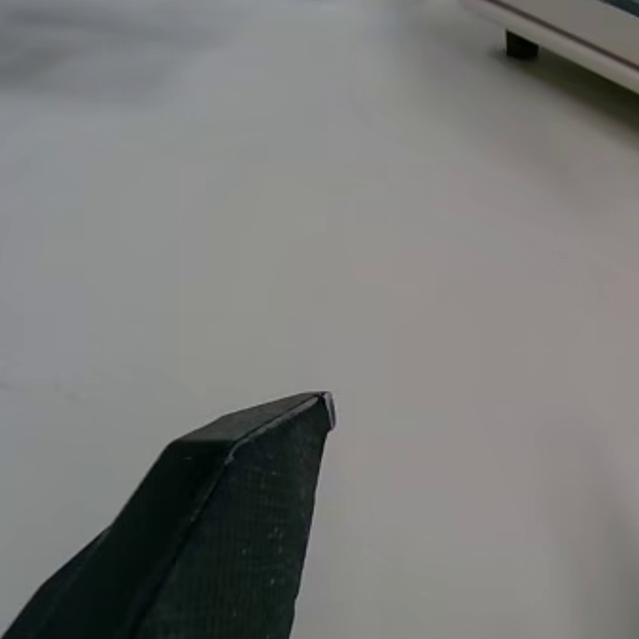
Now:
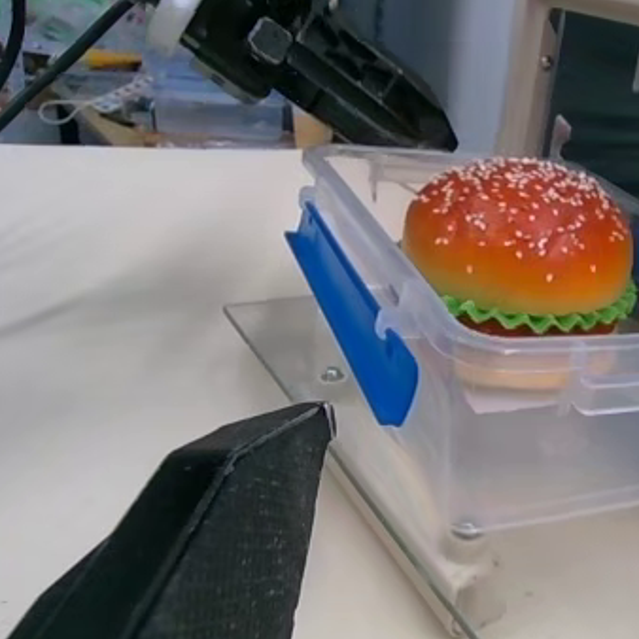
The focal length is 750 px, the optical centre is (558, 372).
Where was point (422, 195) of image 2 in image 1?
out of view
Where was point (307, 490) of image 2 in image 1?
on the gripper
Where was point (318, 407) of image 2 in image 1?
on the gripper
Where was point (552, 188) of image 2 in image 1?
out of view
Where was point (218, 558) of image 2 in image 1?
on the gripper
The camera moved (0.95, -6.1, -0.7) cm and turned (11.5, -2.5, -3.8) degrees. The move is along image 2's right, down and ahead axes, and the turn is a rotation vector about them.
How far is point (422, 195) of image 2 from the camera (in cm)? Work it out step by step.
Same point in image 1: out of view, so can't triangulate
Depth: about 26.5 cm
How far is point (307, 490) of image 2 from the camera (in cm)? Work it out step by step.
Same point in image 1: it moves with the camera, so can't triangulate
Depth: about 9.2 cm
